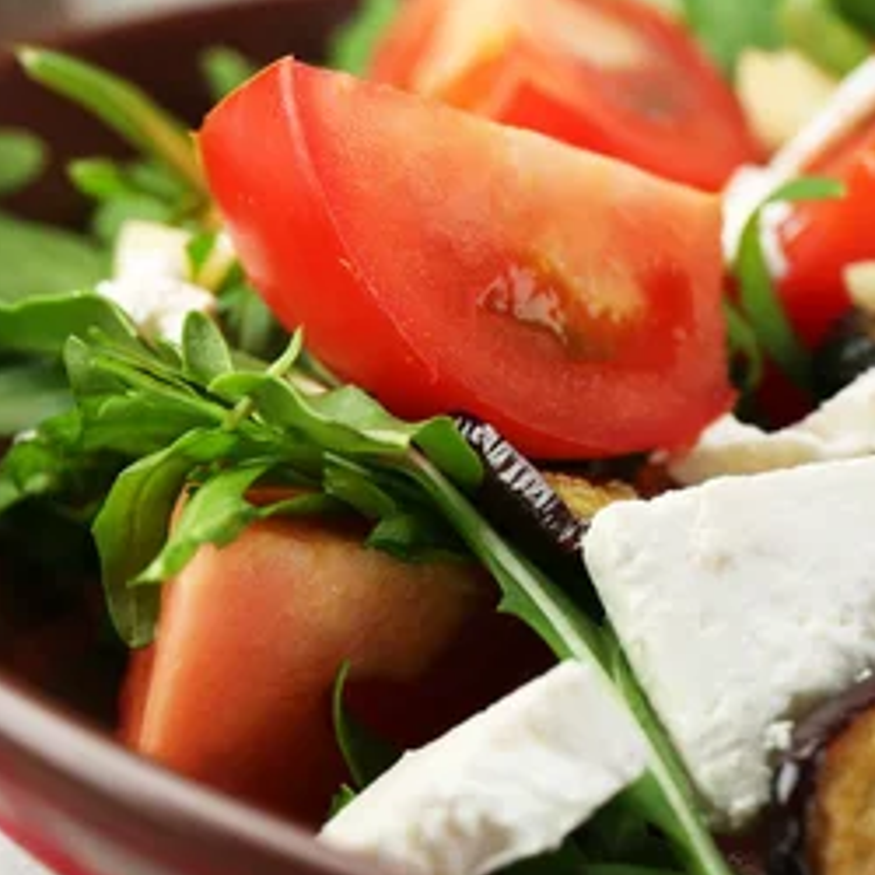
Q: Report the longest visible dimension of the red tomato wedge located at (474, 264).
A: 5.4 centimeters
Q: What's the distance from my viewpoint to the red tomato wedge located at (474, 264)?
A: 36.0 centimeters
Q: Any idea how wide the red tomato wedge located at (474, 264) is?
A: 2.8 centimeters
